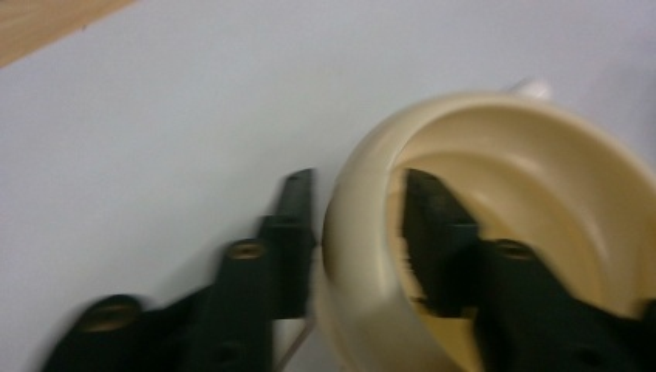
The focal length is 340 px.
With pixel <166, 161> set to zero depth, pixel <488, 78> sits at five centimetres.
Between the pot @ <495, 192> and pixel <378, 303>, the one lying at greater depth is the pot @ <495, 192>.
Looking through the camera, pixel <124, 92> is about twenty-one centimetres away.
Pixel <452, 222> lies at roughly seven centimetres from the camera.
Pixel <228, 172> has a depth from the camera of nineteen centimetres.
Measured from the camera, pixel <291, 44> is twenty-four centimetres away.
The vector from pixel <291, 44> to pixel <124, 92> has a length of eleven centimetres.
